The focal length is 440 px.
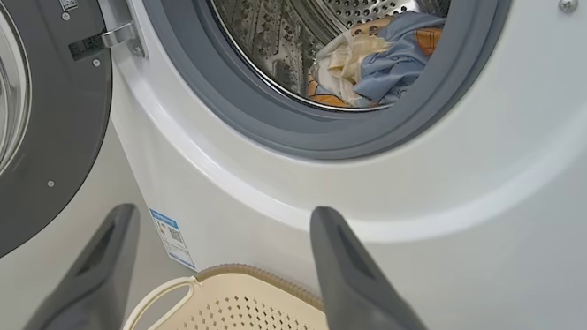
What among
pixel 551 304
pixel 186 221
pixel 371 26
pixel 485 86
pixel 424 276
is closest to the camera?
pixel 485 86

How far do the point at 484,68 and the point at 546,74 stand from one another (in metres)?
0.032

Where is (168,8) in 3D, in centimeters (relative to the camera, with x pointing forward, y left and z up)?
(40.3, 12.0, 15.3)

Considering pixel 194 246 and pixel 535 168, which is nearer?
pixel 535 168

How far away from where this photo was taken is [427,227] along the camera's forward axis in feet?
1.183

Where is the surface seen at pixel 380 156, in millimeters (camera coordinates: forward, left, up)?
(366, -68, 7)

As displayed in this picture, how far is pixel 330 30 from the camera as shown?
0.622m

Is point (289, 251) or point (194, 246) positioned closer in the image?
point (289, 251)

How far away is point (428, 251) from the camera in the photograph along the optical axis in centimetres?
36.3

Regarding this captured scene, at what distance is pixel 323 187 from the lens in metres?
0.418

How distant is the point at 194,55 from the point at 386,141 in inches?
8.15

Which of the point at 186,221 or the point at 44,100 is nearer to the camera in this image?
the point at 44,100

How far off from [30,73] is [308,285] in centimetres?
36.0

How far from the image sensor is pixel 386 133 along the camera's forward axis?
34.7 centimetres

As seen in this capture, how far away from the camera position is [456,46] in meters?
0.278

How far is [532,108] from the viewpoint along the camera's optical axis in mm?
278

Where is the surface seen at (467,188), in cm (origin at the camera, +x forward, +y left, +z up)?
(33.1, -12.0, -1.6)

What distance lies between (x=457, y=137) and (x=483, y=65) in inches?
2.12

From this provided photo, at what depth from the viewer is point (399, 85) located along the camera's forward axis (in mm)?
416

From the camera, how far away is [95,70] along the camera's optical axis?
0.422 metres

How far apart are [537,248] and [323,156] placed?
16.7cm

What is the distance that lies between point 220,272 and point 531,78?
0.370m

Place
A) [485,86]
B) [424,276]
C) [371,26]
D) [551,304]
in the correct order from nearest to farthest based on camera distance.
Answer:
[485,86], [551,304], [424,276], [371,26]
